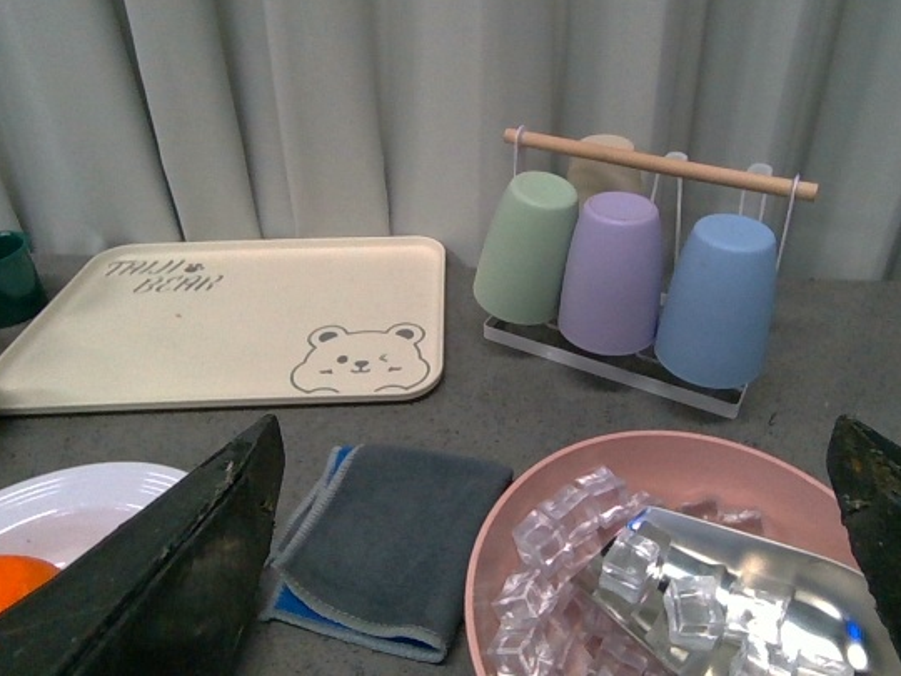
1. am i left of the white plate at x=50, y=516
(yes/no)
no
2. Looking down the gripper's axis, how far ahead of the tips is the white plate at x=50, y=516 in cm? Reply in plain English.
20 cm along the approach axis.
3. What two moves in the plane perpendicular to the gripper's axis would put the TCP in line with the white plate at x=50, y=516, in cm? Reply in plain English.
Go 28 cm left and 26 cm down.
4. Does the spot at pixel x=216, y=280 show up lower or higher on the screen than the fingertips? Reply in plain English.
The spot at pixel x=216, y=280 is higher in the photo.
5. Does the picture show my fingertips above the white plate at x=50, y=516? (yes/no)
Yes.
